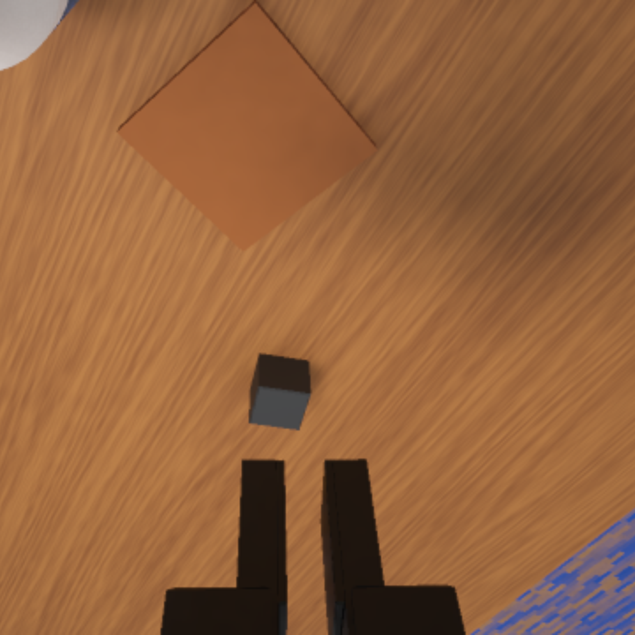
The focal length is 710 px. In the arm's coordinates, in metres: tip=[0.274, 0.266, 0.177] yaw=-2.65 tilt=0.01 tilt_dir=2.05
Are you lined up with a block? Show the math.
Block: pixel (279, 392)
Spot straight below the gripper: (286, 96)
Error right in the picture ~ -0.002 m
Error up in the picture ~ -0.158 m
Picture right, in the arm's axes = (cos(yaw), sin(yaw)) = (cos(-2.65), sin(-2.65)) = (-0.882, -0.472)
Picture up, in the arm's axes = (-sin(yaw), cos(yaw)) = (0.472, -0.882)
Move = error right * picture right + error up * picture up = -0.002 * (-0.882, -0.472) + (-0.158) * (0.472, -0.882) = (-0.073, 0.140) m
New position = tip + move = (0.274, 0.266) + (-0.073, 0.140) = (0.201, 0.406) m
Distance to move = sqrt((-0.073)**2 + 0.140**2) = 0.158 m
Lined up (within 0.02 m)? 0.158 >= 0.02, so no
